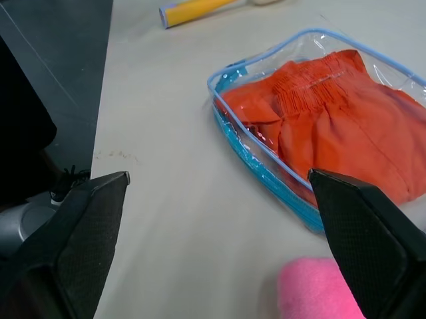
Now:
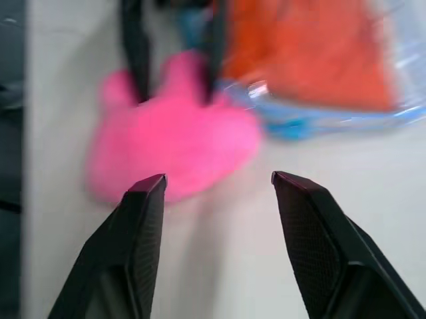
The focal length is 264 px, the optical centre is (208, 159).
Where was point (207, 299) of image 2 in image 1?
out of view
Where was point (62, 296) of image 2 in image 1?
on the gripper
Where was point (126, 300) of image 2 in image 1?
on the gripper
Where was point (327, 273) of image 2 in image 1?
on the gripper
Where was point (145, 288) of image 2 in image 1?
on the gripper
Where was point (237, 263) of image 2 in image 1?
out of view
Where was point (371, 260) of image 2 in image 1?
on the gripper
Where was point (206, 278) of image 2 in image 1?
out of view
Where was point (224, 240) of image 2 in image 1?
out of view
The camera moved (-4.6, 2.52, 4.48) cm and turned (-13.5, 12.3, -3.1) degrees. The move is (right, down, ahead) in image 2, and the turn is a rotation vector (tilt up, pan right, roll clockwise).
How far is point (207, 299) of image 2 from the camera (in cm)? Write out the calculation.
Same point in image 1: out of view, so can't triangulate
Estimated depth ≈ 12.4 cm
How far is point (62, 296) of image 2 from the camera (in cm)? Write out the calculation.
Same point in image 1: it moves with the camera, so can't triangulate
Estimated depth ≈ 5.5 cm
